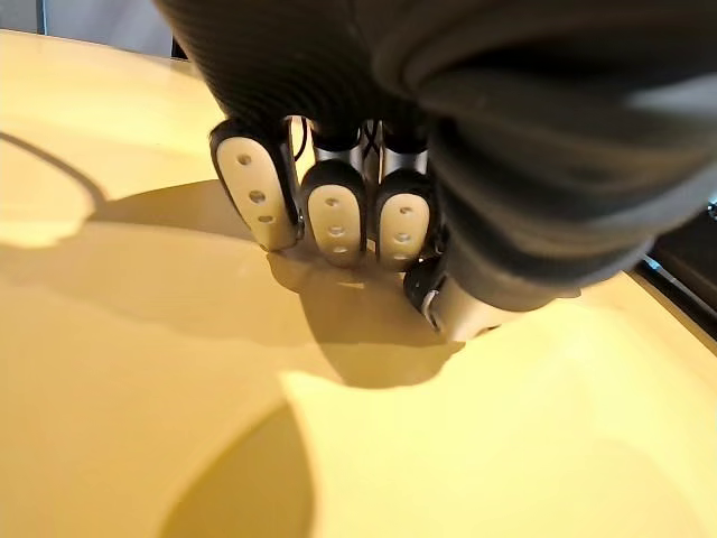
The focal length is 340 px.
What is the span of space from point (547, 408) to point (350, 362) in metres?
0.06

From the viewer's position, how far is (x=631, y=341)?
0.15 meters

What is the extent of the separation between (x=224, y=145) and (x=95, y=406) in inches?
2.45

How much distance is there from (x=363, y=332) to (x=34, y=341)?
0.08 m

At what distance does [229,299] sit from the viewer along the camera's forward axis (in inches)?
3.91

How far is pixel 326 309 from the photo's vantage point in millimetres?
113

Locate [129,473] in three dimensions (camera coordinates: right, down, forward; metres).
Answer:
(-0.044, 0.036, 0.062)

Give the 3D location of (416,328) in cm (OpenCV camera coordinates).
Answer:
(1.7, 1.8, 12.0)

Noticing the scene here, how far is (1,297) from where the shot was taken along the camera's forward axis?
7.6 cm

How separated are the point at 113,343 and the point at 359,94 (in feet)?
0.25

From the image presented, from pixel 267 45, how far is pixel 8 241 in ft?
0.29

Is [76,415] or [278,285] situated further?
[278,285]

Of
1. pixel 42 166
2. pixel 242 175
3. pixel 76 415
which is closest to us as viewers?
pixel 76 415

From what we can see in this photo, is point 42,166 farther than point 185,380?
Yes

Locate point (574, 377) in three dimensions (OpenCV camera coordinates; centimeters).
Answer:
(7.3, 3.5, 12.0)

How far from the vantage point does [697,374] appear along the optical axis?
0.15m

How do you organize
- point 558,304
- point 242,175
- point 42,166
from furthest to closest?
point 558,304, point 42,166, point 242,175

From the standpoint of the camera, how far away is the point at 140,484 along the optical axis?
0.06m

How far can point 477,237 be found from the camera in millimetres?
60

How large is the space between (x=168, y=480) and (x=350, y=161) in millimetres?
85

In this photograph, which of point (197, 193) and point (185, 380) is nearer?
point (185, 380)

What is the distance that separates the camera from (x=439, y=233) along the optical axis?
11.1 cm

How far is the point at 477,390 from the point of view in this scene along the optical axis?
10.2 cm
